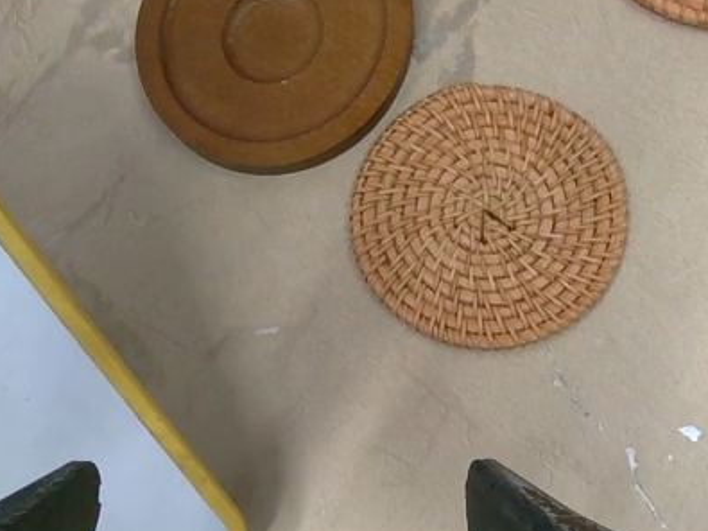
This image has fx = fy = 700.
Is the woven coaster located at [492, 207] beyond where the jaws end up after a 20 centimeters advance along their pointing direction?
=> No
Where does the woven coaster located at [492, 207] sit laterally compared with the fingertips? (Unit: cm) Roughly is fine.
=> 7 right
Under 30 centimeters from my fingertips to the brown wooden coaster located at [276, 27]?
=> Yes
